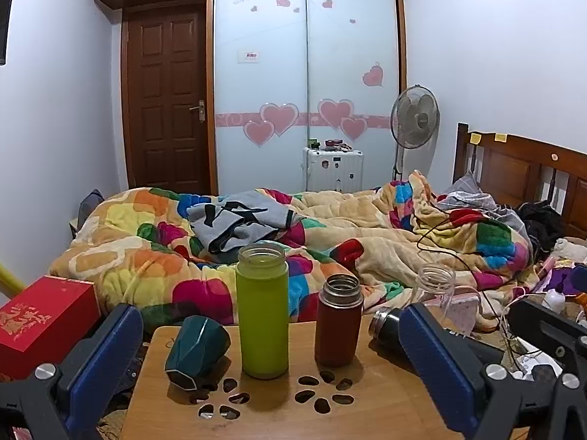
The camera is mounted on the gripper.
The red box at (40, 325) from the green bottle at (261, 261), distance in millimeters?
~440 mm
What would you say the width of the green bottle is in millimeters?
~59 mm
